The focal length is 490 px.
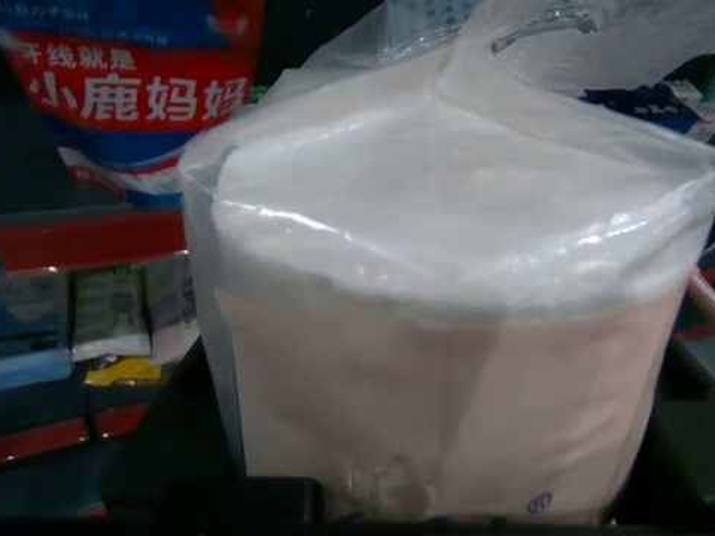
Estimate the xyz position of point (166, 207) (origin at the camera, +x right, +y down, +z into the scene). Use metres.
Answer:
(-0.149, -0.047, 0.393)

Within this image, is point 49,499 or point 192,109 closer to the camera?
point 192,109

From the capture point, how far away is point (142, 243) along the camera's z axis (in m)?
0.400

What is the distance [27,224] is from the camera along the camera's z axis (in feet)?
1.206

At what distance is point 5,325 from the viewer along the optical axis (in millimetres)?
675

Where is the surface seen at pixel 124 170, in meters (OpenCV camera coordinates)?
(-0.167, -0.070, 0.362)

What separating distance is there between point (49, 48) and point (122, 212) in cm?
12.6

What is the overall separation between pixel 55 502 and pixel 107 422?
1.261 ft

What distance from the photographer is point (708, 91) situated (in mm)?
657

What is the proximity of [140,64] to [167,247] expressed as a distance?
0.482ft

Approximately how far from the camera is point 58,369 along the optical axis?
0.686 meters

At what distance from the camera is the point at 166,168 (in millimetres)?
365

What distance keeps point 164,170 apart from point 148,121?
40 millimetres

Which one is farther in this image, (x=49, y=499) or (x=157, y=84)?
(x=49, y=499)

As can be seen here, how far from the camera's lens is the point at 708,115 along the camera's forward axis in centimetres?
60.3

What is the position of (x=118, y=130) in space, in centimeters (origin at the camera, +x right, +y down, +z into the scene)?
(-15.8, -9.1, 33.5)

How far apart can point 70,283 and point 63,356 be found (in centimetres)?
10.7

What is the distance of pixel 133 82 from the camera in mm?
319

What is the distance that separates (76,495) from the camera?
3.081 ft
